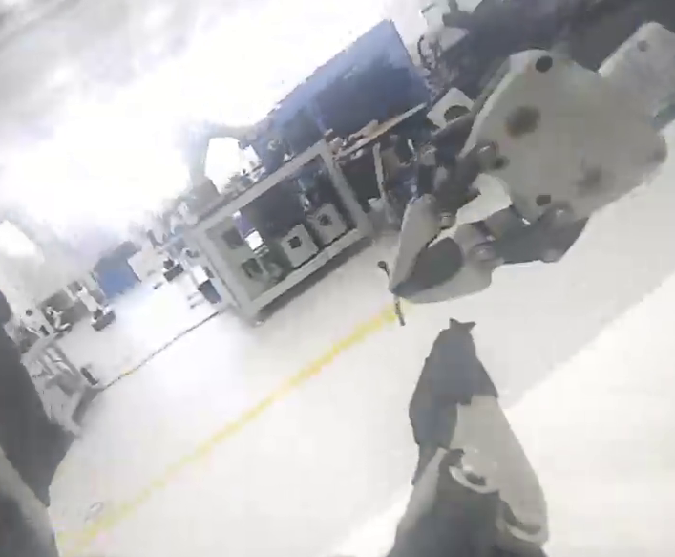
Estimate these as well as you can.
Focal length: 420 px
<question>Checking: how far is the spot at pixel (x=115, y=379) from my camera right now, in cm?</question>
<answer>404.0</answer>
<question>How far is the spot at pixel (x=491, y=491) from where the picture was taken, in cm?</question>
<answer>8.5</answer>
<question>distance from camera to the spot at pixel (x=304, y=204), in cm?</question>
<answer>344.1</answer>
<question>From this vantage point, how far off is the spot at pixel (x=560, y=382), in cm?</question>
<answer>50.2</answer>
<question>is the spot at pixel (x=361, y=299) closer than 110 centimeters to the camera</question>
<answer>no</answer>
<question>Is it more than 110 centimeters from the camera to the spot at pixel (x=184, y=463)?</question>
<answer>yes</answer>
